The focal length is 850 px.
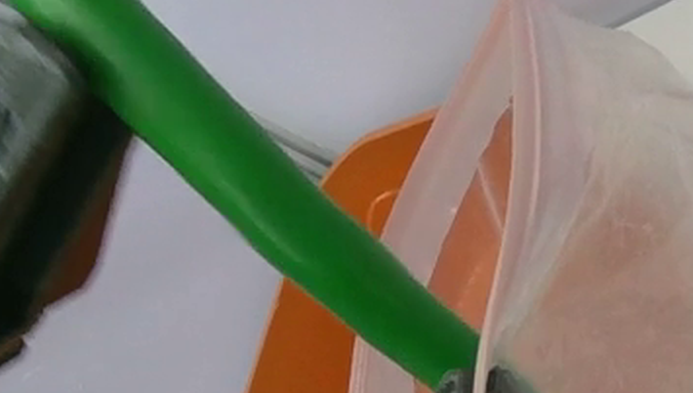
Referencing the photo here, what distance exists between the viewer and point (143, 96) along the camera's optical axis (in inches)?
5.58

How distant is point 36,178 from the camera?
0.490 ft

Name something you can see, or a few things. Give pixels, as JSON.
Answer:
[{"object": "pink zipper", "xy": [529, 141]}]

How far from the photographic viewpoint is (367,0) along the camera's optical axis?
0.79 m

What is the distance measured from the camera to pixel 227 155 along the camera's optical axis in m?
0.14

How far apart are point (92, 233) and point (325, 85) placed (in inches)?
29.51

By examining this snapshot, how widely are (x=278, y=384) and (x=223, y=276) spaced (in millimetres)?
387

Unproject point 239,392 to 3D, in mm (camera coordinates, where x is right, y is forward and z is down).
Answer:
(-118, 929, 216)

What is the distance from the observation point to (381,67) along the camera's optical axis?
0.87m

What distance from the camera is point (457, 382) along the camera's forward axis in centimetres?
13.3

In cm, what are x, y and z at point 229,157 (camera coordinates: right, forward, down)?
(-1.9, 14.1, -0.6)

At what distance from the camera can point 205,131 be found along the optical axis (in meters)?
0.14

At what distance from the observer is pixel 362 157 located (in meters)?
0.59
